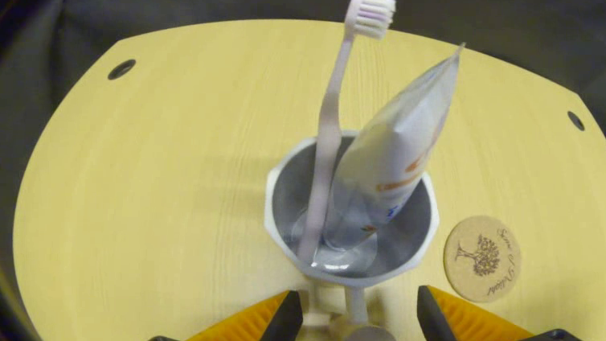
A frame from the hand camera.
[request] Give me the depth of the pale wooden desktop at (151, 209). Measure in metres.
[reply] 0.221 metres
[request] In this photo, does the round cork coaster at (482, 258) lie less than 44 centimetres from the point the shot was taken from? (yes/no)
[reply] Yes
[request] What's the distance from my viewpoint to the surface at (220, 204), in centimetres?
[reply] 22.5 centimetres
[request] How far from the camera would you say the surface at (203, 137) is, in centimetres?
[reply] 26.6 centimetres
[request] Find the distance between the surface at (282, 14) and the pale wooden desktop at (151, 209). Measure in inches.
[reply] 18.3 inches
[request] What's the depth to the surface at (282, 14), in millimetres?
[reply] 440 millimetres
